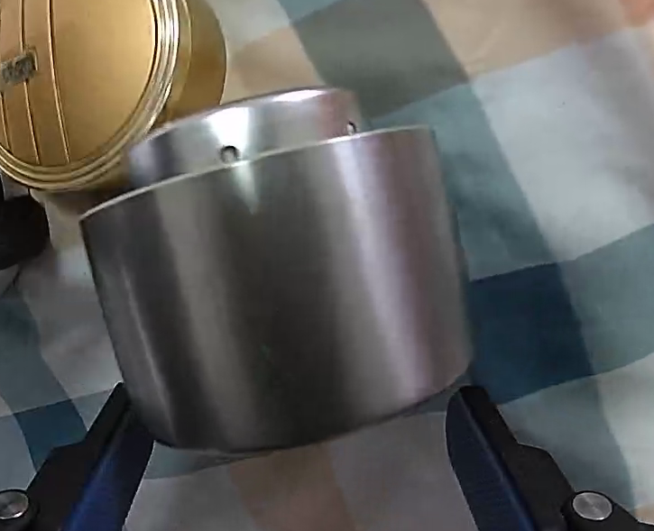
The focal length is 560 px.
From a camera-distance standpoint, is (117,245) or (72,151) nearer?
(117,245)

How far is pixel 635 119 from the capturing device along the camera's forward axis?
112 millimetres

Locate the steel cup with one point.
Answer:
(276, 278)

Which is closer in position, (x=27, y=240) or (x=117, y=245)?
(x=117, y=245)

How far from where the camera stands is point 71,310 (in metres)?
0.152

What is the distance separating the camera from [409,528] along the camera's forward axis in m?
0.140

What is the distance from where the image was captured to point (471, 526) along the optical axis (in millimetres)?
137

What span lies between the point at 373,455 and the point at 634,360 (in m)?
0.071

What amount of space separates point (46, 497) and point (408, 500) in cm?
9.4

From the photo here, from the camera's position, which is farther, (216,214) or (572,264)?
(572,264)

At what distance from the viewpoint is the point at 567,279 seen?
0.121 m

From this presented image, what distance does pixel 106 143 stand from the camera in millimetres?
110

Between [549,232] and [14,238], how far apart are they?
0.439 feet

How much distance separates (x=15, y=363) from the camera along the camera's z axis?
0.162m

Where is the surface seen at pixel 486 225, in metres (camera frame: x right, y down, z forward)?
(0.036, -0.009, 0.122)

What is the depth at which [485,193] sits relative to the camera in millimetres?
120

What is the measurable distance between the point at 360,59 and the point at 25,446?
166mm

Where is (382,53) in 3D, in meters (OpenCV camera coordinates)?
(0.013, -0.049, 0.121)
